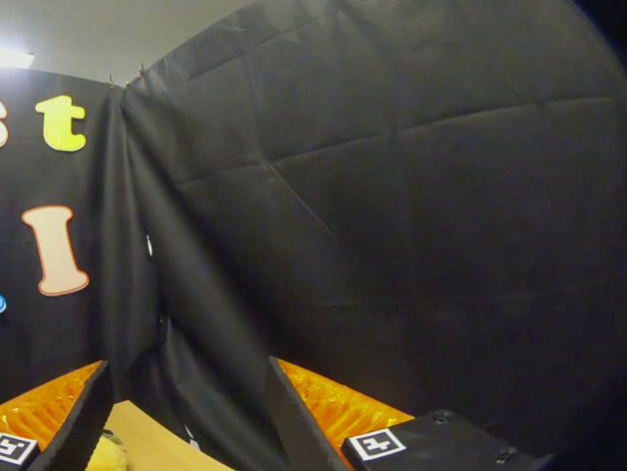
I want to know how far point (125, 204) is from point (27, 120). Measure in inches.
19.9
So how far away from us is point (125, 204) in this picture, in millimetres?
955
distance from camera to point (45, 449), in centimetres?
4.6
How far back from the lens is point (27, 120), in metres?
0.650
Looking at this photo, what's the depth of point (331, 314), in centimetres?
70.0
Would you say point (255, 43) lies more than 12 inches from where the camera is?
Yes.
